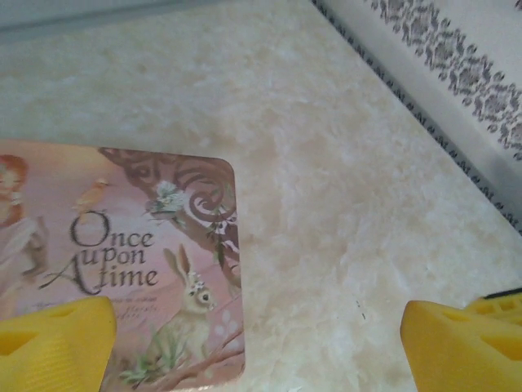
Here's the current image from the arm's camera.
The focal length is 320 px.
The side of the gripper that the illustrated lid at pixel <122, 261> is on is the left.
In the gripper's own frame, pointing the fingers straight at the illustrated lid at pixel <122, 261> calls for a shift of 3.8 inches left and 2.6 inches down.
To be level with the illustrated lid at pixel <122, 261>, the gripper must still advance 4.5 inches.
